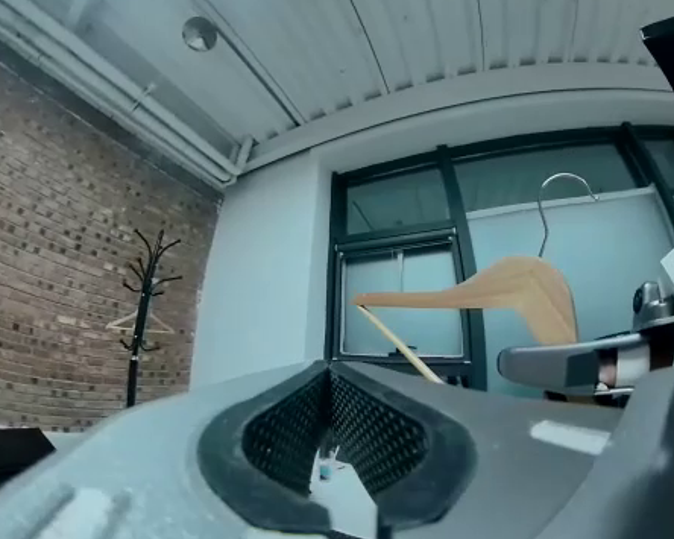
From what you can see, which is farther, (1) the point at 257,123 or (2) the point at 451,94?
(1) the point at 257,123

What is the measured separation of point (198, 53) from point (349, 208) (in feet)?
5.511

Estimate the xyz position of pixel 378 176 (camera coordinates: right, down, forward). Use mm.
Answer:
(363, -787, 1846)

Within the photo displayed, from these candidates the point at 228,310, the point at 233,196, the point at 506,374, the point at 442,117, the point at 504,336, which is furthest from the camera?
the point at 233,196

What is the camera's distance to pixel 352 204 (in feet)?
6.263

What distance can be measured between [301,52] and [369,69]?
47.7 centimetres

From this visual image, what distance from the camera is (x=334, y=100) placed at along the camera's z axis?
1500mm

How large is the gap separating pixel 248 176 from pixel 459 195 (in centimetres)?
186.3

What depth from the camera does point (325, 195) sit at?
172.2 centimetres

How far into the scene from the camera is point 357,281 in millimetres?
1629

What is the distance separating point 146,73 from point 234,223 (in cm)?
147.0

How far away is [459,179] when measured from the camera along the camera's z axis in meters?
1.527

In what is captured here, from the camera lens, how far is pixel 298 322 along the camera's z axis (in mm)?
1331

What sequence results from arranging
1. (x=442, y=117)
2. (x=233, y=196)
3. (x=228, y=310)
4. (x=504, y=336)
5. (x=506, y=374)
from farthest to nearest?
(x=233, y=196) > (x=228, y=310) > (x=442, y=117) > (x=504, y=336) > (x=506, y=374)

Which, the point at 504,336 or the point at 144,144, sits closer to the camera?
the point at 504,336

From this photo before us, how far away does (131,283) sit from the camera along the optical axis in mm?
1266

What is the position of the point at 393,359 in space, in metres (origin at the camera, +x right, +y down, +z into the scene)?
(0.342, 0.537, 1.318)

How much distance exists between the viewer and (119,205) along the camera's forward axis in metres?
1.186

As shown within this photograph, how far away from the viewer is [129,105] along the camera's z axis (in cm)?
96.1

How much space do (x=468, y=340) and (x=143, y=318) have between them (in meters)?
1.804

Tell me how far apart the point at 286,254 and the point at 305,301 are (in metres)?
0.379

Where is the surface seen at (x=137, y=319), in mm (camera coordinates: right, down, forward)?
(-1087, 295, 993)

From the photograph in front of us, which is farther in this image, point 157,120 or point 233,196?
point 233,196
